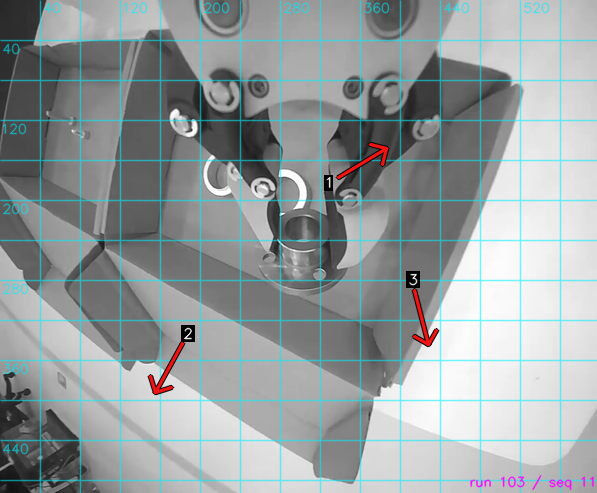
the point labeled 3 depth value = 8.4 inches
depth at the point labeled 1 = 2.8 inches
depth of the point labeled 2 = 53.2 inches
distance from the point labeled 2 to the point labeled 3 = 70.2 inches
